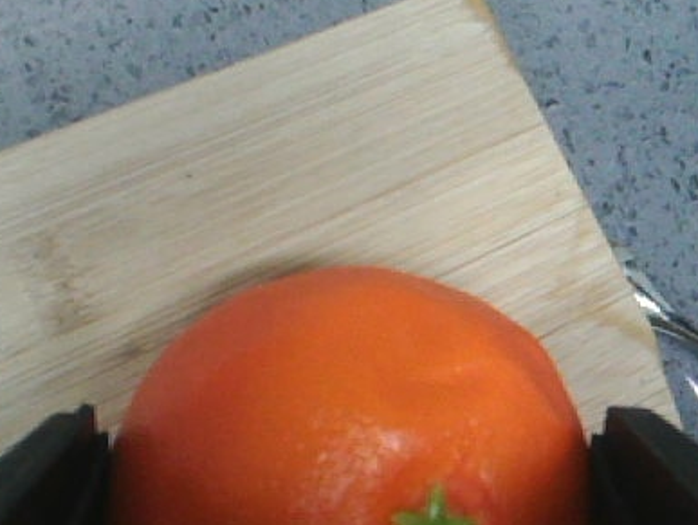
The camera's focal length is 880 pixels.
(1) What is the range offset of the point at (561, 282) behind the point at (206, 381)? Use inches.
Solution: ~2.5 in
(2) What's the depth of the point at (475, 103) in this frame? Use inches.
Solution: ~6.8 in
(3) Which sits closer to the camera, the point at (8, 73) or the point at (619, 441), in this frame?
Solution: the point at (619, 441)
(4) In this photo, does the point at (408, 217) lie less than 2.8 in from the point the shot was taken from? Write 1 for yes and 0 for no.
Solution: 0
